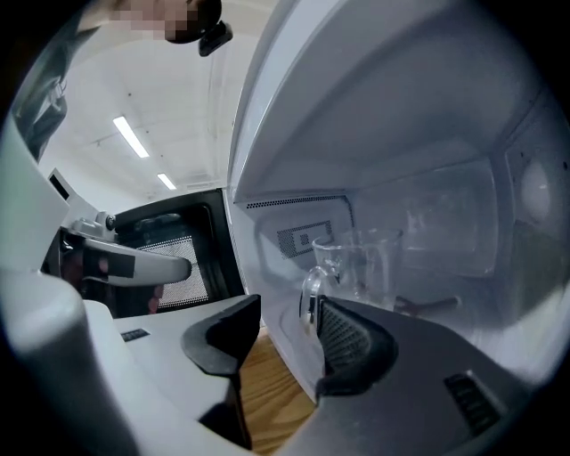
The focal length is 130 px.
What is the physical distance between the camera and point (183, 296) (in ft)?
0.586

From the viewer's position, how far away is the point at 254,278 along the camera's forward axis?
19.9 centimetres

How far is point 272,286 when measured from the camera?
210 mm

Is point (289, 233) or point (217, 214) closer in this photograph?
point (217, 214)

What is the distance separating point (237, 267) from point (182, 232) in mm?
102

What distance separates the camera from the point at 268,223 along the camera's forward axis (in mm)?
209

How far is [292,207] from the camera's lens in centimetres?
23.0

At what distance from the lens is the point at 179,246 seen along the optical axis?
178mm

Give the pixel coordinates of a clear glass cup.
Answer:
(362,264)

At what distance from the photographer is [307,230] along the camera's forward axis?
246mm

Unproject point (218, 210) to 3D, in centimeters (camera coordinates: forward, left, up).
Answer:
(18.6, 10.3, 2.8)

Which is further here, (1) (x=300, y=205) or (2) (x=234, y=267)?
(1) (x=300, y=205)

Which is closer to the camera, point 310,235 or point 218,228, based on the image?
point 218,228

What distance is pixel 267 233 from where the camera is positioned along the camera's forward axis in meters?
0.209

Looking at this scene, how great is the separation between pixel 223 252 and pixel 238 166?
0.136 metres

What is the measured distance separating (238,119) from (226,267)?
0.191 meters

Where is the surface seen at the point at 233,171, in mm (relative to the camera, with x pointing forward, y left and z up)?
(132, 58, 62)

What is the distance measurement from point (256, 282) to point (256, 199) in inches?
5.09
